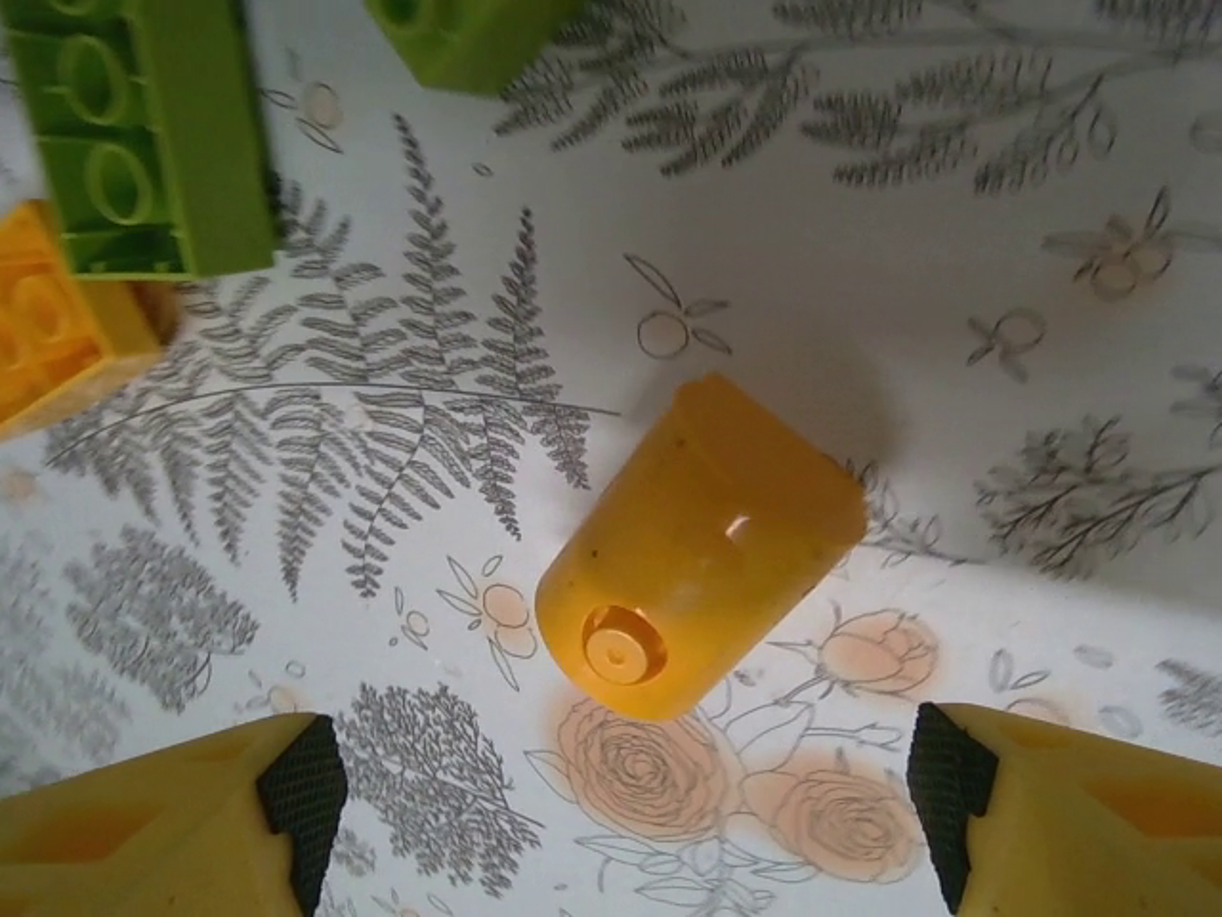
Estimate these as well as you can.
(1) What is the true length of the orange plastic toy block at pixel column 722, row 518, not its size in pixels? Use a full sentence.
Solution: At its longest, the orange plastic toy block at pixel column 722, row 518 measures roughly 5.1cm.
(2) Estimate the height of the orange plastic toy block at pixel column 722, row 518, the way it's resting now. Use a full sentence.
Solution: The orange plastic toy block at pixel column 722, row 518 stands 3.2cm high.
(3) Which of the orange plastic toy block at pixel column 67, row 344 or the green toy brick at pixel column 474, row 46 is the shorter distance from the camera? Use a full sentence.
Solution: Comparing how far the orange plastic toy block at pixel column 67, row 344 and the green toy brick at pixel column 474, row 46 are from the camera, the nearer is the green toy brick.
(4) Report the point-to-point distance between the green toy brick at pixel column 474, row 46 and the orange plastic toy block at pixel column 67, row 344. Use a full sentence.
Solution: The distance from the green toy brick at pixel column 474, row 46 to the orange plastic toy block at pixel column 67, row 344 is 10.7cm.
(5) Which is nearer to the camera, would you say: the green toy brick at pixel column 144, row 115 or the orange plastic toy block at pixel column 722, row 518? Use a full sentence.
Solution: Comparing the green toy brick at pixel column 144, row 115 with the orange plastic toy block at pixel column 722, row 518, the nearer to the camera is the orange plastic toy block.
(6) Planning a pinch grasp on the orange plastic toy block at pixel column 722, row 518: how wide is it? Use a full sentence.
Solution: Side to side, the width of the orange plastic toy block at pixel column 722, row 518 is about 3.1cm.
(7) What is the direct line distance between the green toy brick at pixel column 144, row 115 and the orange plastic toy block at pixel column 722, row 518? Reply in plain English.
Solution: Straight-line distance, the green toy brick at pixel column 144, row 115 to the orange plastic toy block at pixel column 722, row 518: 11.6cm.
